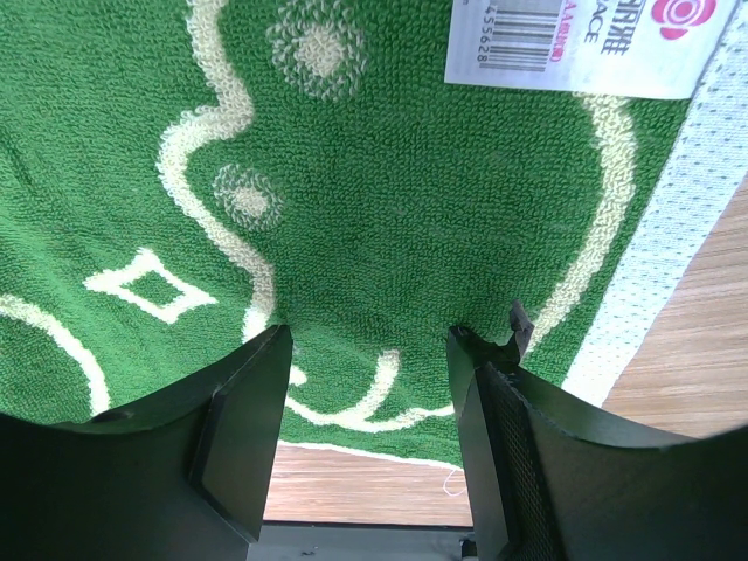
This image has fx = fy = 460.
<question>The white tag: how far in front of the fingers, along the direction the hand points?</question>
<answer>0.8 cm</answer>
<question>distance left right from fingers to the white tag?</question>
<answer>Right 4.9 cm</answer>
<question>What's the spacing between the jaw tips and the green towel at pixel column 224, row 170?</question>
<answer>6.6 cm</answer>
